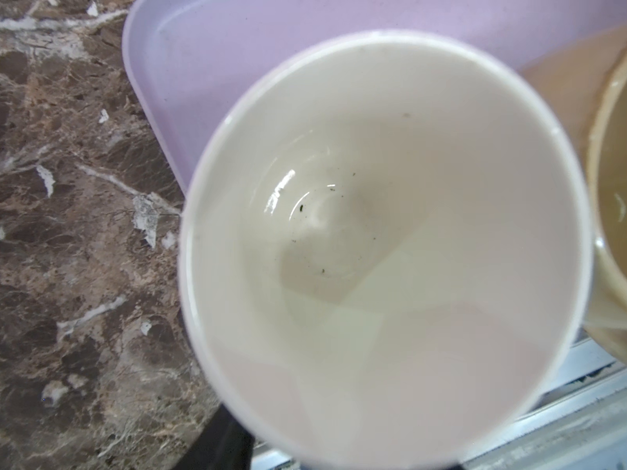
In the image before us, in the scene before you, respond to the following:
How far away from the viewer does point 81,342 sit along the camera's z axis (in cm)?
15.6

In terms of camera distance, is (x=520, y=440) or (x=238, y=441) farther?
(x=520, y=440)

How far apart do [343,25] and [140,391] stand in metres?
0.233

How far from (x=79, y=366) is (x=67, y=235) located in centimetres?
7.3

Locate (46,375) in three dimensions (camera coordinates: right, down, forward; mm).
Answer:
(-158, 78, 156)

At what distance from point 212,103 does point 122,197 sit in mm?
72

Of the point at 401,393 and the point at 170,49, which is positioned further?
the point at 170,49

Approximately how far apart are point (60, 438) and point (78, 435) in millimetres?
10

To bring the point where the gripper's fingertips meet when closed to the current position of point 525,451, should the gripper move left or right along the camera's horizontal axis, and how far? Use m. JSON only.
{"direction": "right", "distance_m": 0.139}

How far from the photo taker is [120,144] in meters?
0.149

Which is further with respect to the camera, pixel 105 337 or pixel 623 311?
pixel 105 337

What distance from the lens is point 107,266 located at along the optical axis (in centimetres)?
15.4

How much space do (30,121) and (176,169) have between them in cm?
9.0

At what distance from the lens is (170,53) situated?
143 millimetres

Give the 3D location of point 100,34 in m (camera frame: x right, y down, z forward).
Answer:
(-0.117, -0.103, 0.145)

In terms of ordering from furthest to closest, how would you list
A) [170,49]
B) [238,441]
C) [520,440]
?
[520,440] → [170,49] → [238,441]

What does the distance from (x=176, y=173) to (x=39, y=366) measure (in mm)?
138

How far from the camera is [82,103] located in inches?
5.78

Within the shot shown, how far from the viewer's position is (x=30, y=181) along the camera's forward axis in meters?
0.148

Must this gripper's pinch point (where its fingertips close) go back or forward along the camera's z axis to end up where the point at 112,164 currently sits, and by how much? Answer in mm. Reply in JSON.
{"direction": "forward", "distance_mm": 56}

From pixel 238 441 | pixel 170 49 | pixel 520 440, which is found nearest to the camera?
pixel 238 441

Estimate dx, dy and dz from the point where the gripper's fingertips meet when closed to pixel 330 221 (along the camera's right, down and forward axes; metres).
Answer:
(0.009, -0.057, 0.044)

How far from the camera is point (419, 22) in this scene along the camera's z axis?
0.149m

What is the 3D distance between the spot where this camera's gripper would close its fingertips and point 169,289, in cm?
10.7

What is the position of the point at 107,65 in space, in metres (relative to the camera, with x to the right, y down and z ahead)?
(-0.114, -0.088, 0.146)

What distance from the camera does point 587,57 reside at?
75 millimetres

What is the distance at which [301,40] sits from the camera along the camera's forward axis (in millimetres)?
146
